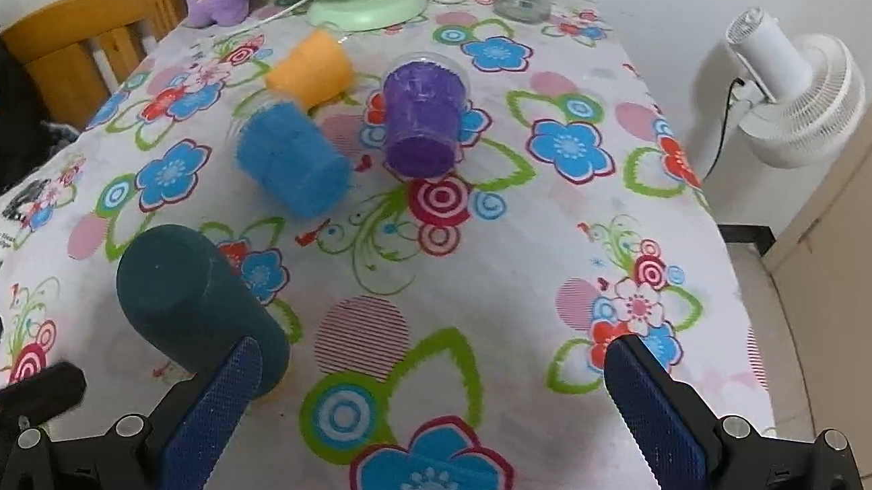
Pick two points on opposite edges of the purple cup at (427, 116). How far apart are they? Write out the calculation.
Actual span ~ 5.7 cm
Endpoints: (386, 116), (461, 116)
Span in the image = 461 - 386 = 75 px
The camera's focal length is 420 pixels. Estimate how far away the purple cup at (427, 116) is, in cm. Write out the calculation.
Distance = focal length * actual span / span in the image = 420 * 5.7 / 75 = 31.9 cm
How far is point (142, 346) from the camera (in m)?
0.233
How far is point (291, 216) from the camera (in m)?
0.306
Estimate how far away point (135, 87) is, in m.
0.456
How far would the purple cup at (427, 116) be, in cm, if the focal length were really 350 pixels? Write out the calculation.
Distance = focal length * actual span / span in the image = 350 * 5.7 / 75 = 26.6 cm
